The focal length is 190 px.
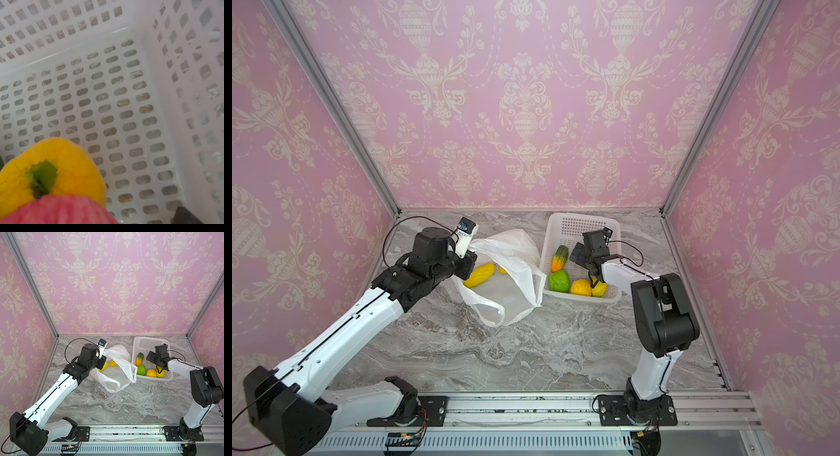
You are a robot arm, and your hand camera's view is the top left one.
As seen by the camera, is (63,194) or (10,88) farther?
(10,88)

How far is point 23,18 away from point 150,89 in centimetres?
11.4

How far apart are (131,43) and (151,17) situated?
26mm

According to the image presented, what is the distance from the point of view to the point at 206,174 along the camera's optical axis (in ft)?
0.405

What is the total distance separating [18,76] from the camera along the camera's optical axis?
17.3cm

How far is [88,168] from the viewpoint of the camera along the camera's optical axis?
0.327 ft

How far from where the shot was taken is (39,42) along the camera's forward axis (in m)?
0.157

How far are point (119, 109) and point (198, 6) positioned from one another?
0.267ft

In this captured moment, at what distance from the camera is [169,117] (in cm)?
15.2

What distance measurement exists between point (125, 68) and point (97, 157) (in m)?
0.074

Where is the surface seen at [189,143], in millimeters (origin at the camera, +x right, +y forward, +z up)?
(51, 138, -20)

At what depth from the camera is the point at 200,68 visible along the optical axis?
0.112 metres

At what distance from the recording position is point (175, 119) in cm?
15.0

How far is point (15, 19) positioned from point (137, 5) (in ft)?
0.314

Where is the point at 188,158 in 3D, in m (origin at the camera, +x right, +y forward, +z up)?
(0.052, 0.142, -0.031)

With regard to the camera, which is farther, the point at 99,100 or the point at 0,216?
the point at 99,100

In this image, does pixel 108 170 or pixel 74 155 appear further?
pixel 108 170

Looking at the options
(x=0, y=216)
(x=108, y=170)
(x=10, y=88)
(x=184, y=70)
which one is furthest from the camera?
(x=10, y=88)

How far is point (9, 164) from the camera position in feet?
0.321

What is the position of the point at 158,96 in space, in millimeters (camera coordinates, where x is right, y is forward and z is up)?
(35, 156, 12)

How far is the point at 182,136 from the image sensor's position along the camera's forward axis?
0.476ft

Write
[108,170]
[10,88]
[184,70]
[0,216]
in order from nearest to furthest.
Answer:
[0,216] → [184,70] → [108,170] → [10,88]

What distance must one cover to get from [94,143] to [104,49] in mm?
79
